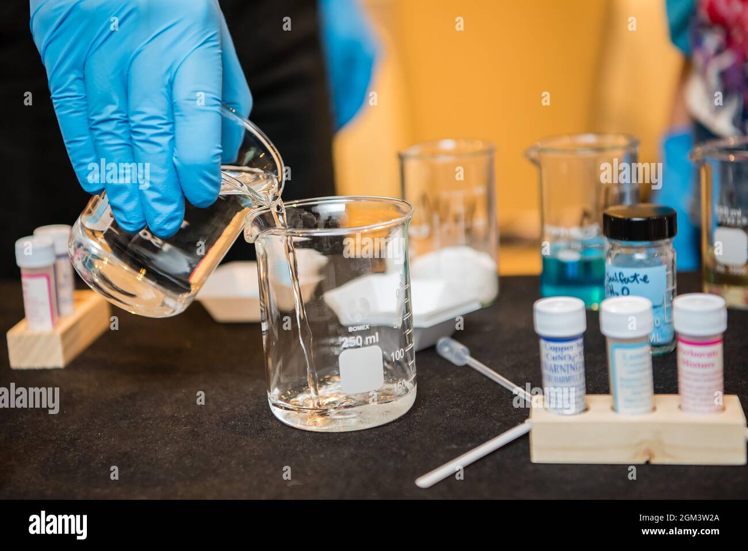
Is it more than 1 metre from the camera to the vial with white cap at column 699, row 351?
no

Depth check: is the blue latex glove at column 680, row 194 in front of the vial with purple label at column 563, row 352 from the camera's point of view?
no

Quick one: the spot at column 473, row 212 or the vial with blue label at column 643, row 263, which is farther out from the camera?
spot at column 473, row 212

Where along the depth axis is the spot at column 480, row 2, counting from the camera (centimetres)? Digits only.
131.7

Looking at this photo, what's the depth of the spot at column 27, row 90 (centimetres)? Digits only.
98.2

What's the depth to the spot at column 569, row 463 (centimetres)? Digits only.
54.8

